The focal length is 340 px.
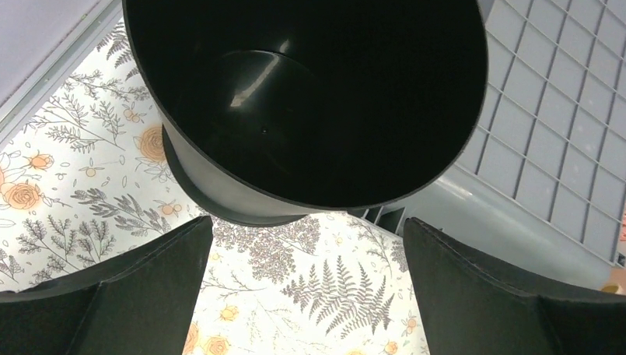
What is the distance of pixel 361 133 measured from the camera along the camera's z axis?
332mm

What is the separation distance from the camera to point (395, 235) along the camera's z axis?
1.078ft

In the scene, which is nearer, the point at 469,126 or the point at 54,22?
the point at 469,126

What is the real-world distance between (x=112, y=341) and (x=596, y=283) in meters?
0.460

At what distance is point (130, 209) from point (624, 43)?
631 mm

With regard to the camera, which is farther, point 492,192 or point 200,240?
point 492,192

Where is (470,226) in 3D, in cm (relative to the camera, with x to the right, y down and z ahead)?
(16.3, 5.0, 34.3)

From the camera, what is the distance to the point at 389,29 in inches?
11.08

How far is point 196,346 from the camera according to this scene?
1.215 ft

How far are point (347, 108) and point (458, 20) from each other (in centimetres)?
14.1

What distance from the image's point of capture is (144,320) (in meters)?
0.089

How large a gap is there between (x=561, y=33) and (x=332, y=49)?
275 millimetres

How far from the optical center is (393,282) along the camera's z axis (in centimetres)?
45.5

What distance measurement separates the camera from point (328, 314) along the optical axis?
421 mm

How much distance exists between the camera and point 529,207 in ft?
1.094

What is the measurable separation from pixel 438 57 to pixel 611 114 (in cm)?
29.8

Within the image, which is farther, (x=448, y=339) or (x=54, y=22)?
(x=54, y=22)

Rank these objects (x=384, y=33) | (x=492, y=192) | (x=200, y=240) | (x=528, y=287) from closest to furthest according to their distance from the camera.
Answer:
(x=528, y=287) → (x=200, y=240) → (x=384, y=33) → (x=492, y=192)

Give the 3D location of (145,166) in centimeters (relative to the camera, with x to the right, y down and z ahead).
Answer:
(-19.2, -1.3, 38.0)

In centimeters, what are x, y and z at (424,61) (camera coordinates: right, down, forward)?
(8.7, -9.0, 26.1)

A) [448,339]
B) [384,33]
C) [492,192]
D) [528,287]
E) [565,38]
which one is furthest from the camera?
[565,38]

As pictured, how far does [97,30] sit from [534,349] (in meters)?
0.480

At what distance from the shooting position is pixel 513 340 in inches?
2.71
